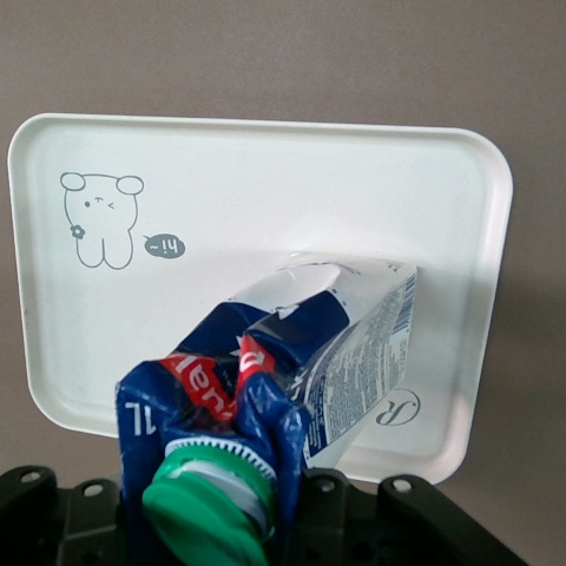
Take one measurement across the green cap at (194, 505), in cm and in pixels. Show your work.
Real size ≈ 2.8 cm
Edges: (143, 505), (274, 505)
Size in pixels = 274 - 143 = 131 px
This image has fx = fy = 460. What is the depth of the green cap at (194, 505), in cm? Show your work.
Distance = focal length * real size / size in pixels = 460 * 2.8 / 131 = 9.8 cm
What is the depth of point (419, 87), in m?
0.251
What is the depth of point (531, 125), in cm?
24.4
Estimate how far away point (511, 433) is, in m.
0.284
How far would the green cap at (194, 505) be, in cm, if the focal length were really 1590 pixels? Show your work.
Distance = focal length * real size / size in pixels = 1590 * 2.8 / 131 = 34.0 cm
